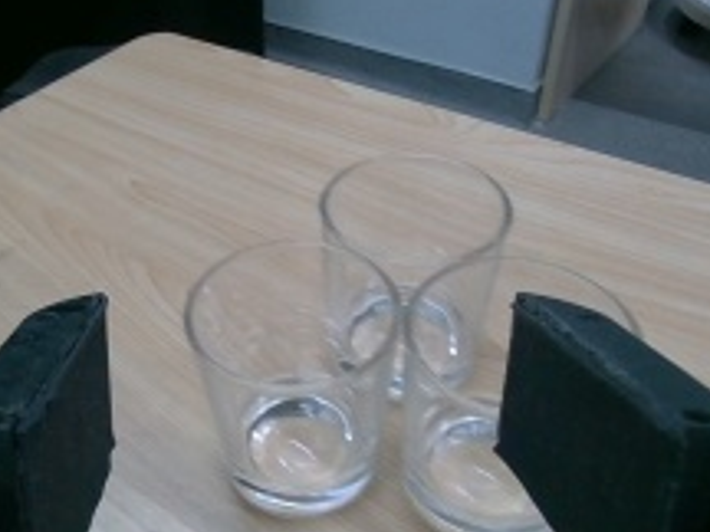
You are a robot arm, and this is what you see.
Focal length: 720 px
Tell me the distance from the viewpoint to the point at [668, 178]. 44.8 cm
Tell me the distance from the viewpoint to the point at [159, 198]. 43.1 cm
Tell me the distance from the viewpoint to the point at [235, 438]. 24.4 cm
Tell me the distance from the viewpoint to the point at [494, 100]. 165.1 cm
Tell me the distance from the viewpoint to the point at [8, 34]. 142.9 cm
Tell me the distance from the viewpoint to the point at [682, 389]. 7.9 cm
